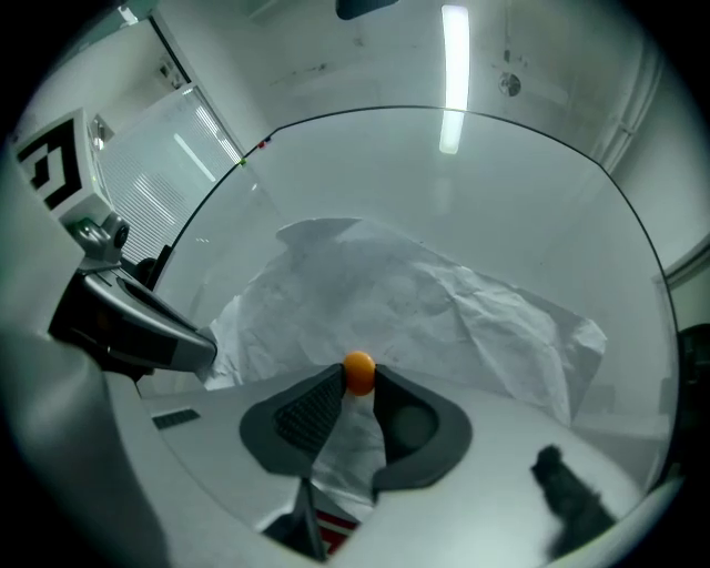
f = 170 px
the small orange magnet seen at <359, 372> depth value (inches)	4.2
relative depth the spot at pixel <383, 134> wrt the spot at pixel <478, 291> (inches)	5.8
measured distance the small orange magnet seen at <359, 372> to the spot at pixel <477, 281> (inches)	4.4
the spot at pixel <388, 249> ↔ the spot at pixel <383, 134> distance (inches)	11.1
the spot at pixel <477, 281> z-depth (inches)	4.6
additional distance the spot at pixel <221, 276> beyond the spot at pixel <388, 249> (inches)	1.4
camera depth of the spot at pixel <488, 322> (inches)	4.0
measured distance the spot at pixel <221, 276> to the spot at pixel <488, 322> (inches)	11.1
